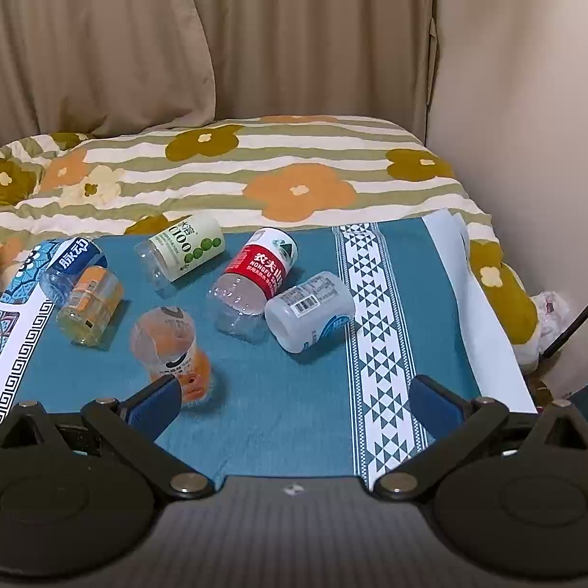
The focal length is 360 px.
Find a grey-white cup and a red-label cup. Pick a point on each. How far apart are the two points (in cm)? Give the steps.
Grey-white cup: pixel (311, 311), depth ≈ 33.0 cm
Red-label cup: pixel (254, 282), depth ≈ 35.7 cm
Gap across the image ≈ 6.2 cm
Depth gap = 35.7 - 33.0 = 2.7 cm
Total distance = sqrt(gap across the image^2 + depth gap^2) = sqrt(6.2^2 + 2.7^2) = 6.8 cm
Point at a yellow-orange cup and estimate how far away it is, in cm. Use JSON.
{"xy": [94, 304], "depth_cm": 35.1}
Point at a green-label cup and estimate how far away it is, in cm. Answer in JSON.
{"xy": [182, 251], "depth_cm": 40.6}
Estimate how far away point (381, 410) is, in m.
0.315
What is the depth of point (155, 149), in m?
1.103
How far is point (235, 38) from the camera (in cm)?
113.7
